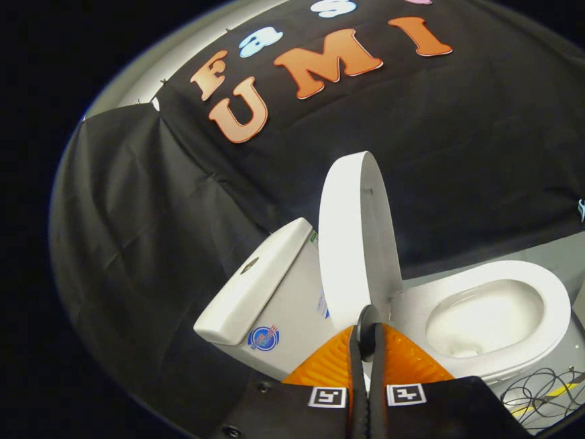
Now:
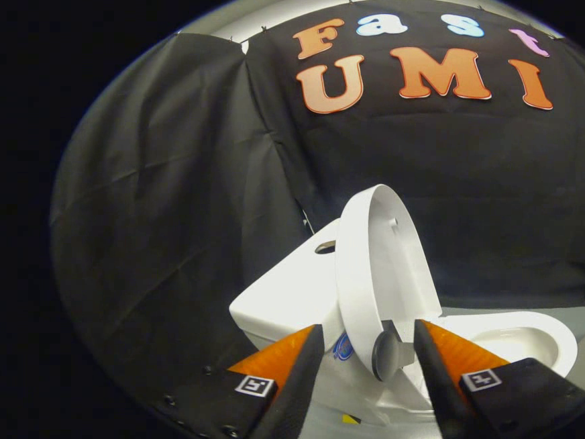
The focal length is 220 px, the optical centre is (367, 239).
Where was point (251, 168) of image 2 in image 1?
[209, 212]
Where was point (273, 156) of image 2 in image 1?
[222, 194]
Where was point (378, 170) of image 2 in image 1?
[311, 170]
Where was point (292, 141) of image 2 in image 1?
[233, 173]
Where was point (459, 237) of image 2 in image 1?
[418, 204]
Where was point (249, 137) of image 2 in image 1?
[196, 187]
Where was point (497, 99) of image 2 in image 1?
[390, 62]
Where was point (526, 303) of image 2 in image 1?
[523, 243]
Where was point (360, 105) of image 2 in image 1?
[271, 121]
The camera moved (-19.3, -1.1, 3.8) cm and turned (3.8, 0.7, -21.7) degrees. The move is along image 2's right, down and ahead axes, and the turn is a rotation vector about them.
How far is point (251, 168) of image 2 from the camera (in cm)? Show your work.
In image 1: (209, 212)
Lens distortion: too large to triangulate
Estimated depth ≈ 102.5 cm
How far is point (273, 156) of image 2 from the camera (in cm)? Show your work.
In image 1: (222, 194)
Lens distortion: too large to triangulate
Estimated depth ≈ 112.9 cm
